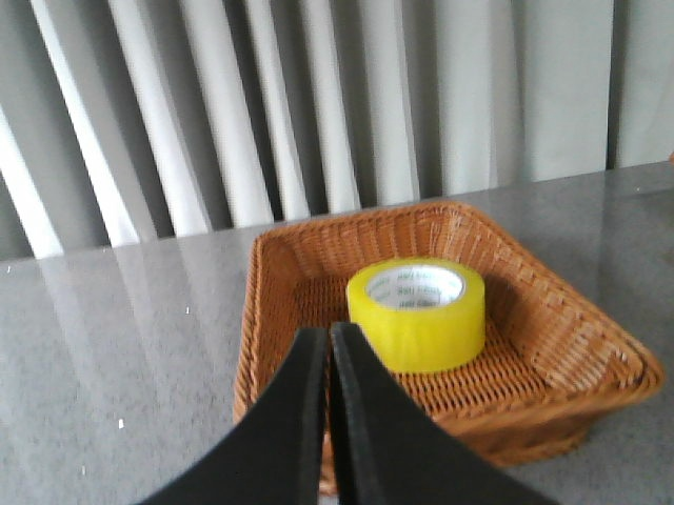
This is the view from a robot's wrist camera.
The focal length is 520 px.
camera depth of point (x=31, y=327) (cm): 57
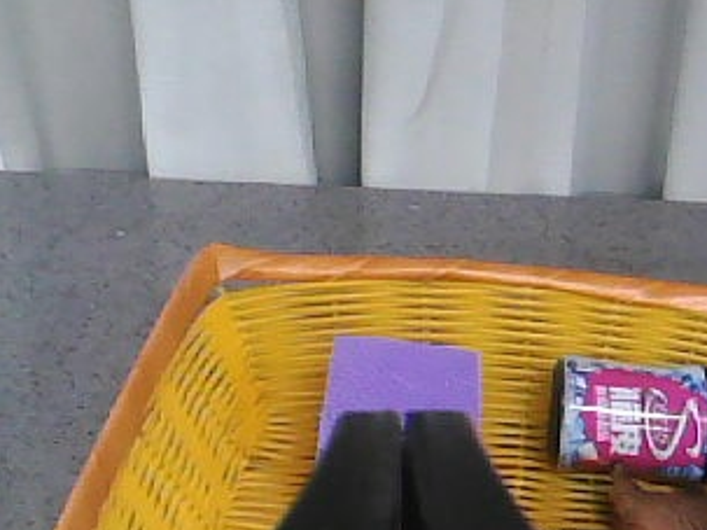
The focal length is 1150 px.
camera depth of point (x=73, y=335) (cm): 58
